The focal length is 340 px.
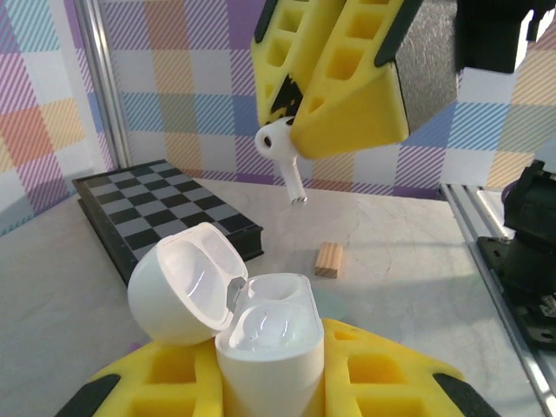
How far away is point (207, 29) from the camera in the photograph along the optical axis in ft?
2.206

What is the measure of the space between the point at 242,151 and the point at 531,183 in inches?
21.71

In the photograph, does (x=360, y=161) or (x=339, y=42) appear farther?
(x=360, y=161)

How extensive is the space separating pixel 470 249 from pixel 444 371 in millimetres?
503

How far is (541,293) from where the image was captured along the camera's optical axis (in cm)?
38.6

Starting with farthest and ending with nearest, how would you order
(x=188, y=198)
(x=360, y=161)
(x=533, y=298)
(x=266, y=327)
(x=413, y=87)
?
(x=360, y=161) > (x=188, y=198) > (x=533, y=298) > (x=413, y=87) > (x=266, y=327)

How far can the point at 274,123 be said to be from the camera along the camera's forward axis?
116 millimetres

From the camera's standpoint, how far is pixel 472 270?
0.446m

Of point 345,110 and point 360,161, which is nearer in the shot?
point 345,110

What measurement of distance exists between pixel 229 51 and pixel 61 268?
498 mm

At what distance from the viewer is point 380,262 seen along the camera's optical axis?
0.464 m

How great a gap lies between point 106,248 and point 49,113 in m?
0.344

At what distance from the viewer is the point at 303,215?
58.3 centimetres

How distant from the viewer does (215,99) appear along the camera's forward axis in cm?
73.4

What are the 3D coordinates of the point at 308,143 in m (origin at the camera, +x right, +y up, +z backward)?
(0.012, 0.022, -0.115)

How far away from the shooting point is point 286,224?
22.02 inches

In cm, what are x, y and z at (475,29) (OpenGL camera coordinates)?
(7.6, 6.8, -12.7)

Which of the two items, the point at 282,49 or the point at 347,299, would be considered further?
the point at 347,299

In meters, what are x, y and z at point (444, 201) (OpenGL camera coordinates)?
(0.315, 0.014, -0.624)

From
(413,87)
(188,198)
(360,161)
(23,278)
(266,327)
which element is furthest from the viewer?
(360,161)

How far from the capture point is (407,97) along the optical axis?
0.340 feet

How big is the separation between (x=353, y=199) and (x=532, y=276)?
0.309 m

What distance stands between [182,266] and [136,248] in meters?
0.393
